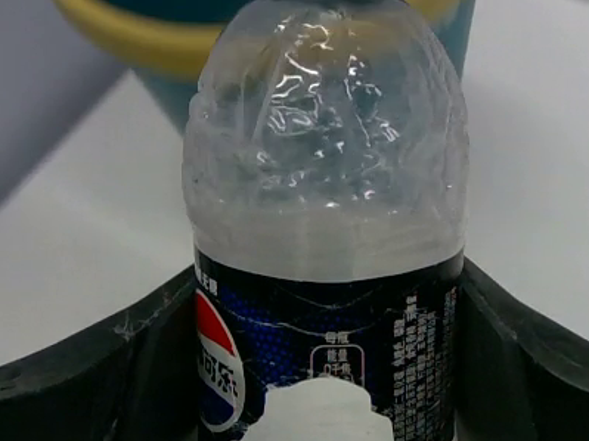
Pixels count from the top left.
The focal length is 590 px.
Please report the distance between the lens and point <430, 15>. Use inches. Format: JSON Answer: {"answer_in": 9.8}
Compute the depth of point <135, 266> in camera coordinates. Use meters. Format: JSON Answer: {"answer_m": 0.523}
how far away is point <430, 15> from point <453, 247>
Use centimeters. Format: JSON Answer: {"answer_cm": 17.7}
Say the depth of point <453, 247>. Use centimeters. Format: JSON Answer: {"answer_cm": 10.2}
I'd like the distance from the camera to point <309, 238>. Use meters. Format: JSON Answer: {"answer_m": 0.090}
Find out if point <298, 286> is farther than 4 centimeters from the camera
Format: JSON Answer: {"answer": true}
